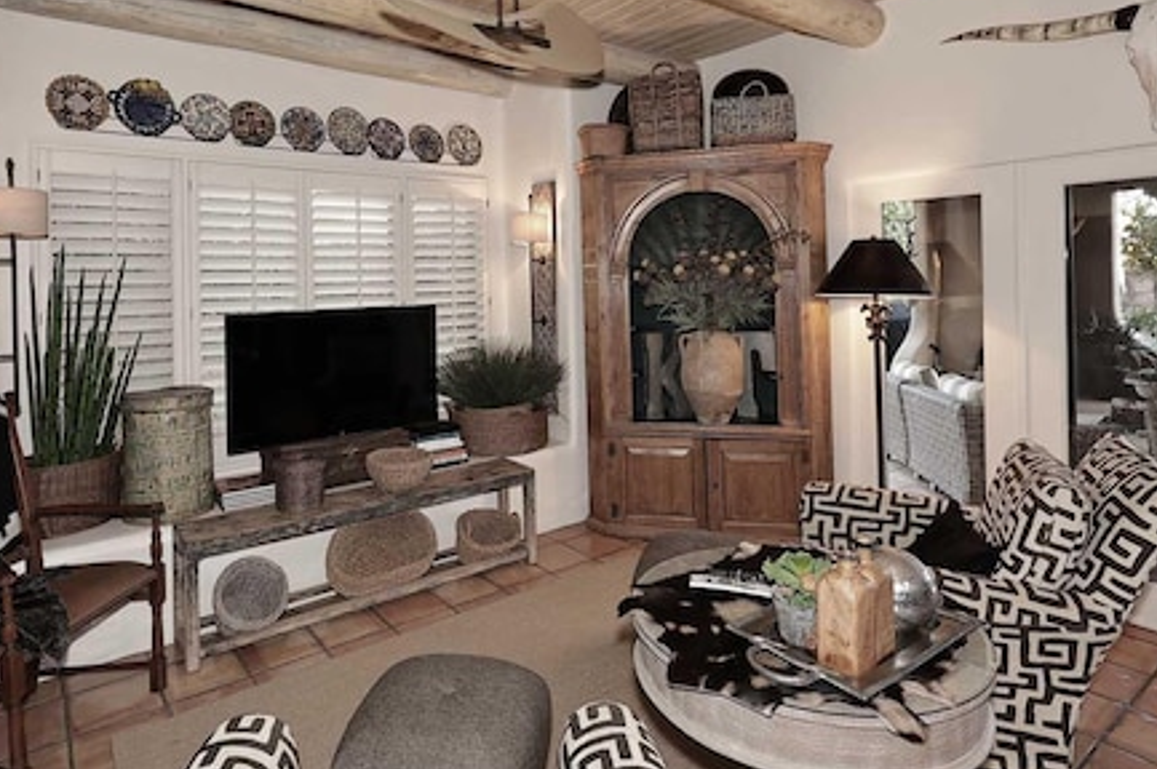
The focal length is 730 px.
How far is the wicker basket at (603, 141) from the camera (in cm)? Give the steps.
Endpoints: (578, 141), (629, 141)
Physical span: about 30.9 cm
Span in pixels = 629 - 578 = 51 px
Distance from the camera = focal length * physical span / span in pixels = 730 * 30.9 / 51 = 442.3 cm
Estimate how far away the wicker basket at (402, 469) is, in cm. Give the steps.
Endpoints: (366, 468), (432, 468)
Physical span: about 32.4 cm
Span in pixels = 432 - 366 = 66 px
Distance from the camera = focal length * physical span / span in pixels = 730 * 32.4 / 66 = 358.4 cm
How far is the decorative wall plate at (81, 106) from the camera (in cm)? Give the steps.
Endpoints: (44, 104), (110, 104)
Physical span: about 32.3 cm
Span in pixels = 110 - 44 = 66 px
Distance from the camera = focal length * physical span / span in pixels = 730 * 32.3 / 66 = 357.3 cm
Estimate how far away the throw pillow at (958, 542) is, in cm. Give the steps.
Endpoints: (932, 518), (989, 575)
Physical span: about 26.4 cm
Span in pixels = sqrt((989 - 932)^2 + (575 - 518)^2) = 81 px
Distance from the camera = focal length * physical span / span in pixels = 730 * 26.4 / 81 = 237.9 cm
